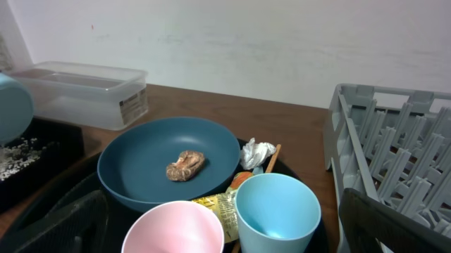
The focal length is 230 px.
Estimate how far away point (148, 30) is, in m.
0.657
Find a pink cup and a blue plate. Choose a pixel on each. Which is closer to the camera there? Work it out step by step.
Pink cup: pixel (179, 228), depth ≈ 21.2 cm
Blue plate: pixel (137, 157), depth ≈ 37.9 cm
Compare the depths: 21.2 < 37.9
Closer: pink cup
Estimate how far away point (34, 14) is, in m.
0.781
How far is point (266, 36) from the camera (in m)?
0.553
